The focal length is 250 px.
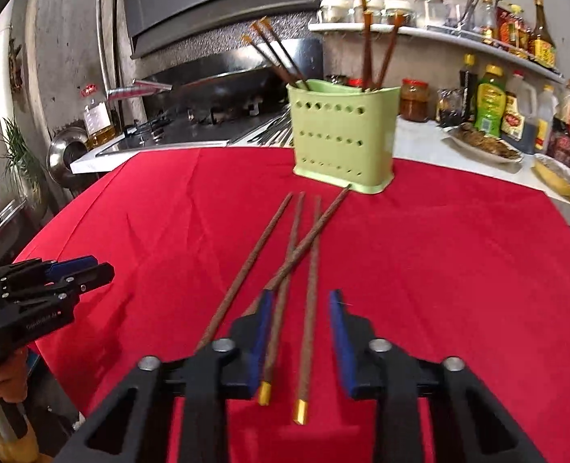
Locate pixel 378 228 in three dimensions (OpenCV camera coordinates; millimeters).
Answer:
(101, -4, 257)

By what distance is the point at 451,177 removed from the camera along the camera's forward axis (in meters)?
0.331

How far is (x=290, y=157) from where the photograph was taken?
1.391 ft

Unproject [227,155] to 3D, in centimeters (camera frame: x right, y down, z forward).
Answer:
(-11.4, -14.9, 46.9)

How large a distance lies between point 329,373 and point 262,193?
24.9 centimetres

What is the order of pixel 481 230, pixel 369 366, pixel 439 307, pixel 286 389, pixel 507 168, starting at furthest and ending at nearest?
pixel 507 168, pixel 481 230, pixel 439 307, pixel 286 389, pixel 369 366

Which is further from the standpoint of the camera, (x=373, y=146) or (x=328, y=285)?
(x=373, y=146)

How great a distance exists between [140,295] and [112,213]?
225mm

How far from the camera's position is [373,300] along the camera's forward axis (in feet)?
0.615

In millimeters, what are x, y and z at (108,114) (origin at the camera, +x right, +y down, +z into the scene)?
(-956, -621, 979)

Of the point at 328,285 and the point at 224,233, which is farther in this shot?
the point at 224,233

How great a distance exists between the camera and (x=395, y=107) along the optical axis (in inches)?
10.46

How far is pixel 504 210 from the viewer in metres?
0.254

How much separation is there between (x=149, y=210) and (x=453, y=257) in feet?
1.324

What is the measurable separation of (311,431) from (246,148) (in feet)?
1.566

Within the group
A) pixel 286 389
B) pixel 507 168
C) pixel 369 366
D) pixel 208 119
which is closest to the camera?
pixel 369 366

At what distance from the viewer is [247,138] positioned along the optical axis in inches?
22.19

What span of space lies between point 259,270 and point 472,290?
0.654 ft

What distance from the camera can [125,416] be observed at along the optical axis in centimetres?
4.7

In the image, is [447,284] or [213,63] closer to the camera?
[447,284]

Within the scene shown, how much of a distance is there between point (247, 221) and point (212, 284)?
93 millimetres

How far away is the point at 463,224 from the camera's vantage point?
0.244m

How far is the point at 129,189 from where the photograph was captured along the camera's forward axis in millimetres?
418
